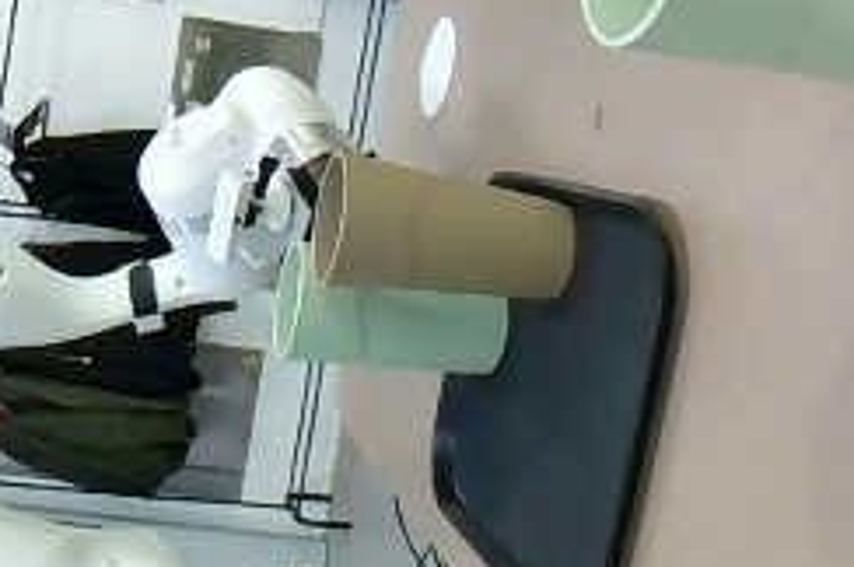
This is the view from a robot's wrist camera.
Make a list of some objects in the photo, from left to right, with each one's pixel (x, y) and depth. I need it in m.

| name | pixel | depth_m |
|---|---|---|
| light green cup | [313, 320] | 0.879 |
| brown paper cup | [383, 225] | 0.765 |

